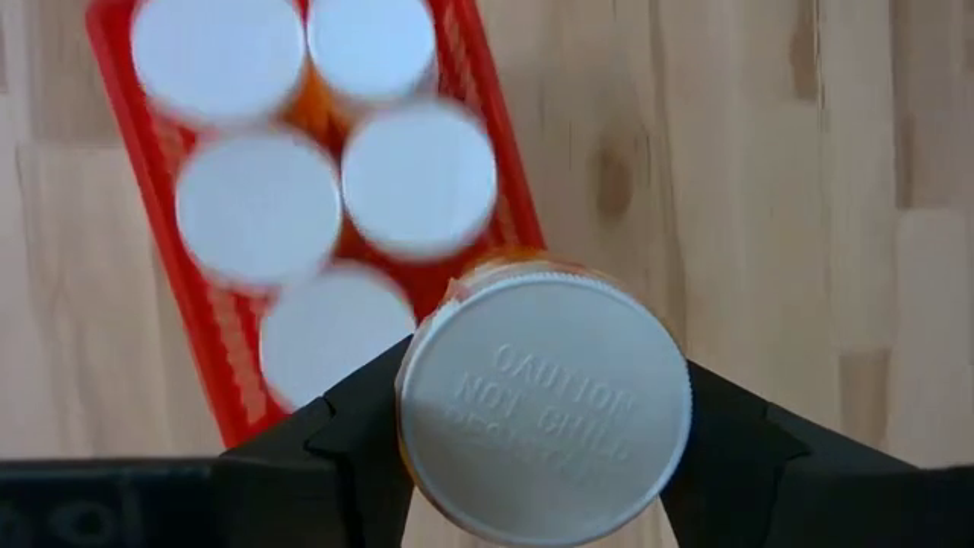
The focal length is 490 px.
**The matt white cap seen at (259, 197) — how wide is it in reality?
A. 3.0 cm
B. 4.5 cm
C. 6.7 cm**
B. 4.5 cm

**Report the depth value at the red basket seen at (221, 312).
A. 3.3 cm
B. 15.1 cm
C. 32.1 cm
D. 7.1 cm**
B. 15.1 cm

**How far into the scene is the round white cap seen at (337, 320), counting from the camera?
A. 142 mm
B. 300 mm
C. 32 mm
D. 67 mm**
A. 142 mm

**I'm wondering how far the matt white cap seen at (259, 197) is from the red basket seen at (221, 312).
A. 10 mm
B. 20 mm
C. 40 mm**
C. 40 mm

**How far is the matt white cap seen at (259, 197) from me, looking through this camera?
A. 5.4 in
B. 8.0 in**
A. 5.4 in

